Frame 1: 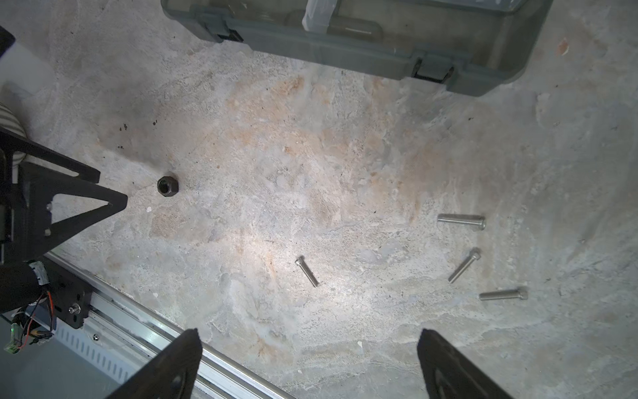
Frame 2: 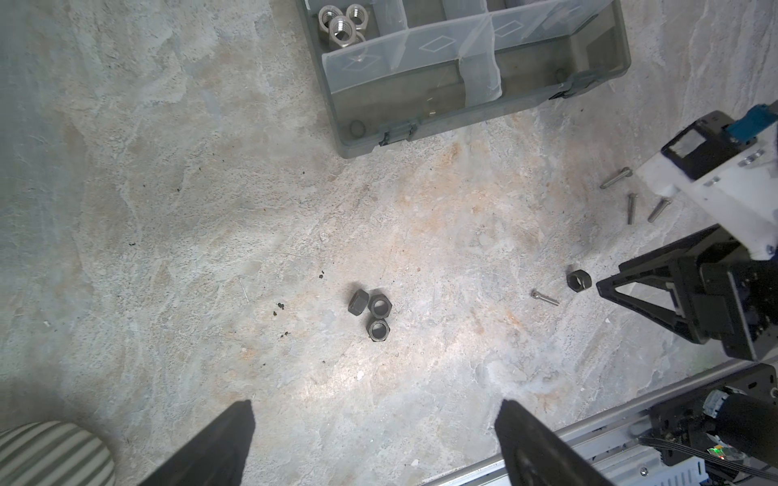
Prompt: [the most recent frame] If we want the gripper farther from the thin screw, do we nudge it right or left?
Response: left

